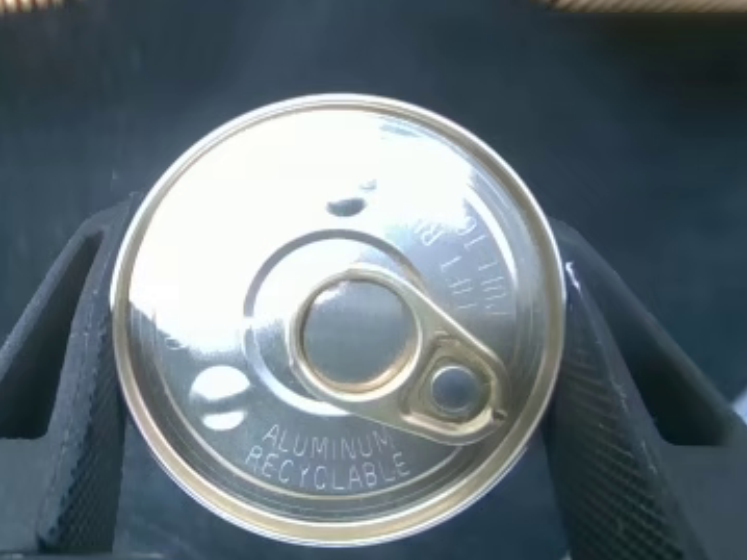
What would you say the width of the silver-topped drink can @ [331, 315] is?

About 0.070 m.

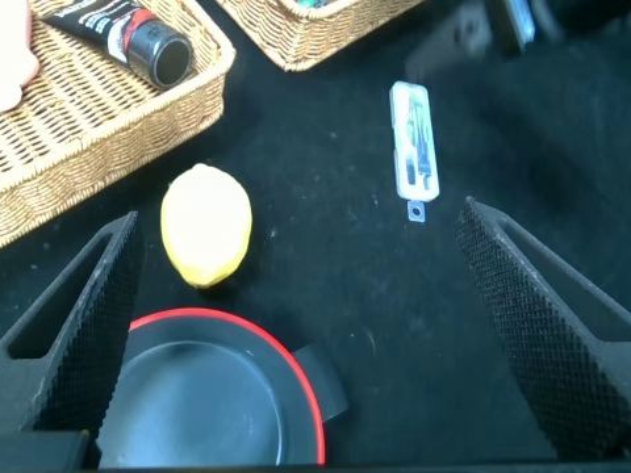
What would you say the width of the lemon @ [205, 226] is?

About 0.062 m.

